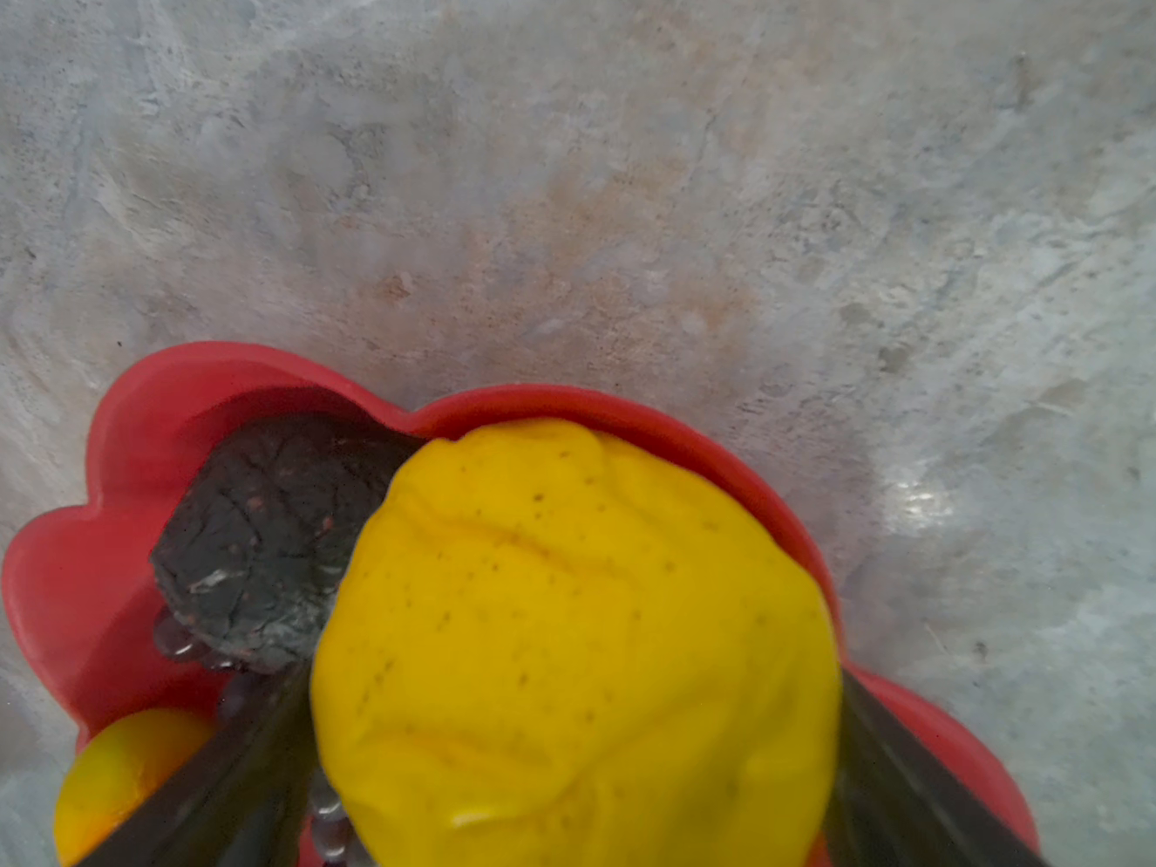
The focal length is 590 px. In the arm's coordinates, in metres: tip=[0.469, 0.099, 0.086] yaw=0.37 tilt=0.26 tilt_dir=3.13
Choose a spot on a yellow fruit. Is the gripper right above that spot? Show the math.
Yellow fruit: pixel (574, 686)
Spot straight below the gripper: (618, 464)
Offset right in the image ~ 0.007 m, ignoring height (the point only appears left of the landing spot because of the viewpoint)
Offset up in the image ~ 0.025 m, ignoring height (the point only appears below the landing spot because of the viewpoint)
Image right, in the arm's axes = (cos(yaw), sin(yaw)) = (cos(0.37), sin(0.37)) = (0.932, 0.362)
Image up, in the arm's axes = (-sin(yaw), cos(yaw)) = (-0.362, 0.932)
Move = offset right * image right + offset up * image up = 0.007 * (0.932, 0.362) + 0.025 * (-0.362, 0.932) = (-0.003, 0.026) m
Goal = tip + move = (0.469, 0.099) + (-0.003, 0.026) = (0.466, 0.125) m
Distance to move = sqrt((-0.003)**2 + 0.026**2) = 0.026 m
Lined up (within 0.02 m)? 0.026 >= 0.02, so no
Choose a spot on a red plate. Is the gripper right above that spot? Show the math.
Red plate: pixel (80, 598)
Spot straight below the gripper: (618, 464)
Offset right in the image ~ -0.142 m
Offset up in the image ~ -0.033 m
Image right, in the arm's axes = (cos(yaw), sin(yaw)) = (cos(0.37), sin(0.37)) = (0.932, 0.362)
Image up, in the arm's axes = (-sin(yaw), cos(yaw)) = (-0.362, 0.932)
Move = offset right * image right + offset up * image up = -0.142 * (0.932, 0.362) + (-0.033) * (-0.362, 0.932) = (-0.120, -0.082) m
Goal = tip + move = (0.469, 0.099) + (-0.120, -0.082) = (0.349, 0.017) m
Distance to move = sqrt((-0.120)**2 + (-0.082)**2) = 0.145 m
Lined up (within 0.02 m)? 0.145 >= 0.02, so no
